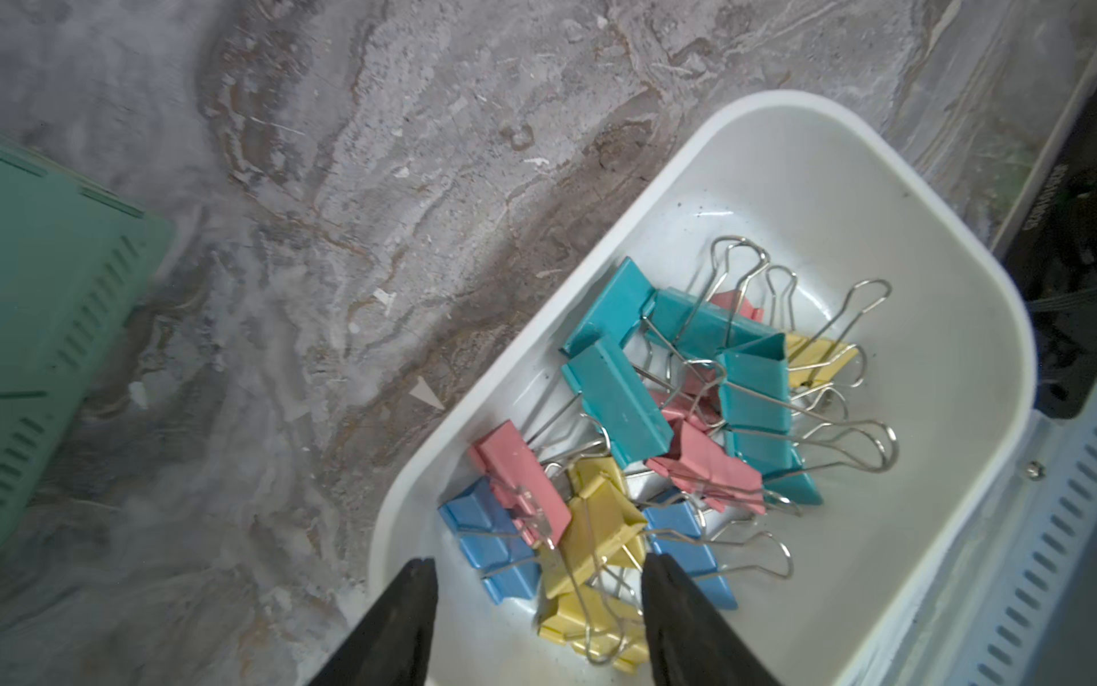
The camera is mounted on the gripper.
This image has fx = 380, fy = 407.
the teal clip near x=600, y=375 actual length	2 in
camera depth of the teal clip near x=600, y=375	6 in
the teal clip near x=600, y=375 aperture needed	1 in
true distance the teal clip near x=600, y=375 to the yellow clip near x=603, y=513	2 in
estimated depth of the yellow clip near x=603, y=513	7 in
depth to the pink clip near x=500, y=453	7 in
